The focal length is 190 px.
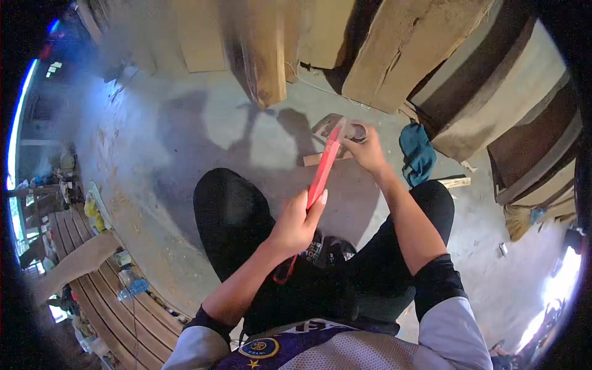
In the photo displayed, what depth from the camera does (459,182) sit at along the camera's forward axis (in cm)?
58.2

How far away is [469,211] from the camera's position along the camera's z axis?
60.0 centimetres

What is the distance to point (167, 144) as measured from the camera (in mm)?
793

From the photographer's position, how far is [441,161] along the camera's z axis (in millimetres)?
600

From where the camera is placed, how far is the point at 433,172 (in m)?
0.62

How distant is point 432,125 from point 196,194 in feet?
2.52

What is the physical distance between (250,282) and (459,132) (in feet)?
2.38

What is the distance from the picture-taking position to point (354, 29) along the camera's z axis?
0.38 m

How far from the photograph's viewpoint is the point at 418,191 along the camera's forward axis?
0.38 metres

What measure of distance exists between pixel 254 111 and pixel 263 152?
0.581 feet

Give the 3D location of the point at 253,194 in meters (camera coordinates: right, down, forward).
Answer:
(-0.104, 0.014, 0.410)

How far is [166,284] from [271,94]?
46.75 inches

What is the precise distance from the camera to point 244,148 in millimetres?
726

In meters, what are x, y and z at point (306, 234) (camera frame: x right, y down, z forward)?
(0.009, 0.071, 0.283)

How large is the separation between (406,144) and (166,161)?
43.45 inches

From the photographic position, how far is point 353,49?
449 millimetres

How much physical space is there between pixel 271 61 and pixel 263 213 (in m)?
0.43

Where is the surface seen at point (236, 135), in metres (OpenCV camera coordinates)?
(-0.257, -0.212, 0.720)
